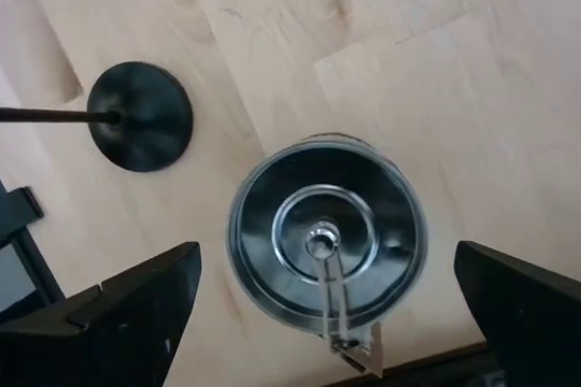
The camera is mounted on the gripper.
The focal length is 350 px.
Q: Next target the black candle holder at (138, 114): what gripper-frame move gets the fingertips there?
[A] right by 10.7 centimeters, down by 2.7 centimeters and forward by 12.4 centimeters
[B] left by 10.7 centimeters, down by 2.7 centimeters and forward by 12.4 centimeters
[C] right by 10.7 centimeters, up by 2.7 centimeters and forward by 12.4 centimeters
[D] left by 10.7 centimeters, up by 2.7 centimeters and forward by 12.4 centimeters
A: D
